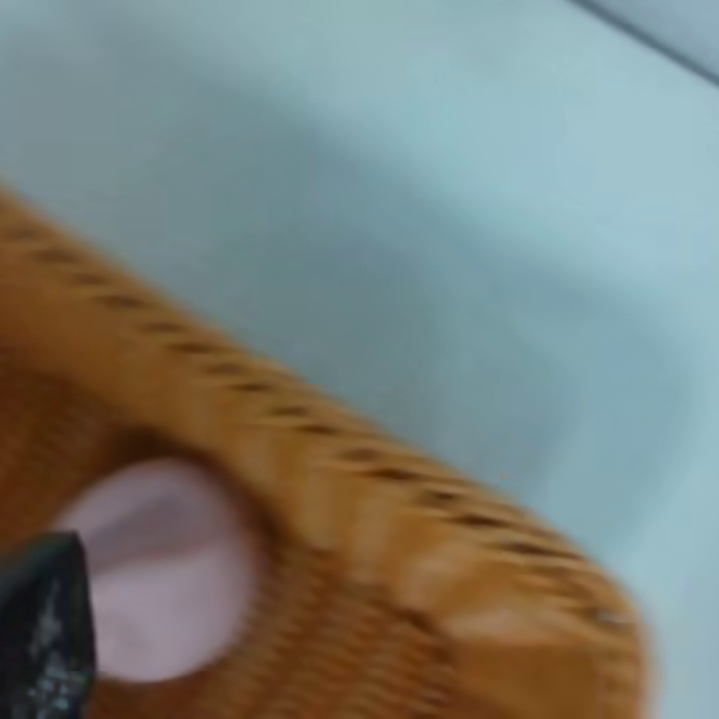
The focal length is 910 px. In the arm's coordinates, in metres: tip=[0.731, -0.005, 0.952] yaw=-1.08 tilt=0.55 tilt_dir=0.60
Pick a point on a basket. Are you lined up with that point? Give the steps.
Basket: pixel (420, 598)
Where the gripper would land: (432, 538)
Error right in the picture ≈ -0.004 m
Error up in the picture ≈ -0.023 m
Picture right, in the arm's axes = (cos(yaw), sin(yaw)) = (cos(-1.08), sin(-1.08)) = (0.471, -0.882)
Picture up, in the arm's axes = (-sin(yaw), cos(yaw)) = (0.882, 0.471)
Move = error right · picture right + error up · picture up = -0.004 · (0.471, -0.882) + (-0.023) · (0.882, 0.471) = (-0.022, -0.007) m
New position = tip + move = (0.731, -0.005) + (-0.022, -0.007) = (0.709, -0.012) m
Distance to move = √((-0.022)² + (-0.007)²) = 0.023 m
Lined up (within 0.02 m)? 0.023 ≥ 0.02, so no
